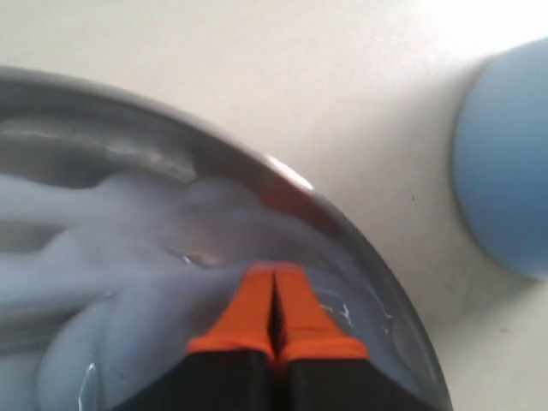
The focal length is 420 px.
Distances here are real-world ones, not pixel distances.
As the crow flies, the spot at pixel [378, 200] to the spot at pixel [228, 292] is 0.06m.
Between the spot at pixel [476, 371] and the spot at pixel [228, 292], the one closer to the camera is the spot at pixel [228, 292].
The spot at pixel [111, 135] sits 0.11m from the camera.
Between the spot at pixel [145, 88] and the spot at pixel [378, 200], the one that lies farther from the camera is the spot at pixel [378, 200].
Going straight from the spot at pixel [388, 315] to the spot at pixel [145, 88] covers 0.10m.
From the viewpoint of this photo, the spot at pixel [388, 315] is 0.14m away.
